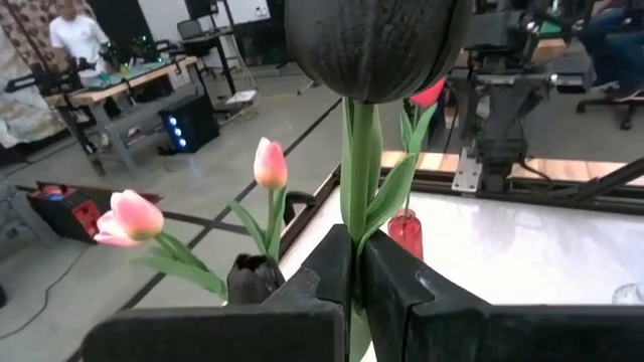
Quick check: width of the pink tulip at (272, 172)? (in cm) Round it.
approx. 3cm

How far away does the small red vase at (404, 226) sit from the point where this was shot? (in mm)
approx. 483mm

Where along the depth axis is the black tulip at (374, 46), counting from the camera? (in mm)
approx. 70mm

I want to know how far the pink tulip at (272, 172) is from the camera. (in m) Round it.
approx. 0.30m

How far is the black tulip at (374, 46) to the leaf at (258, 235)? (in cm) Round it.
approx. 29cm

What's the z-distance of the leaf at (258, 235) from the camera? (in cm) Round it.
approx. 34cm

